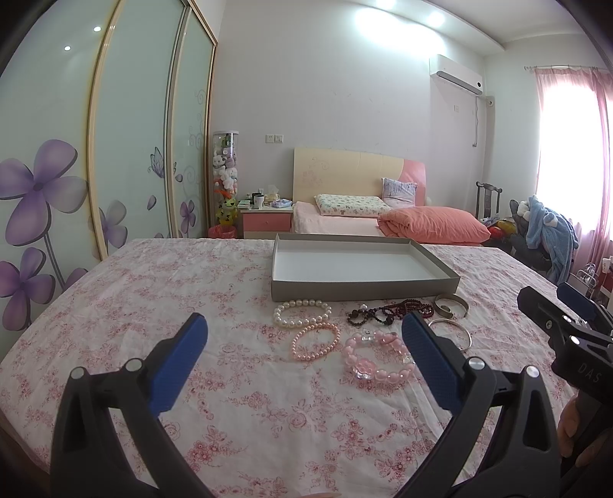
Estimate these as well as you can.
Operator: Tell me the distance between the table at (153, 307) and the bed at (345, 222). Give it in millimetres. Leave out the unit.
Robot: 1679
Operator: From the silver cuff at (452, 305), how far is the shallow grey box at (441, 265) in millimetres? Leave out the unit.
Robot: 108
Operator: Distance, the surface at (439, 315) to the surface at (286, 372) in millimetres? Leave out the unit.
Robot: 249
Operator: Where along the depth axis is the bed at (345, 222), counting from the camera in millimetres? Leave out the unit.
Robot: 1852
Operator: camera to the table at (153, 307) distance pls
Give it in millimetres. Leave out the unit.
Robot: 293
